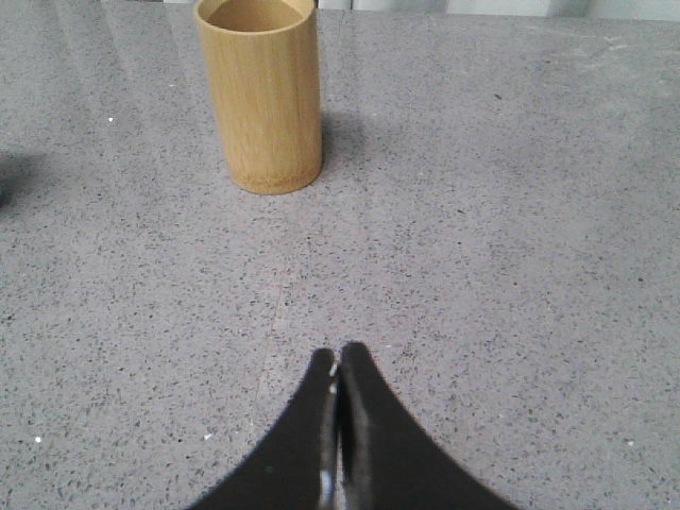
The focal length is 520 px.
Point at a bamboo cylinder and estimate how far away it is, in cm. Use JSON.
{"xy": [258, 43], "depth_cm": 32.0}
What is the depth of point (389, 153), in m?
0.447
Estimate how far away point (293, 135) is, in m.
0.376
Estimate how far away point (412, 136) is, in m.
0.465
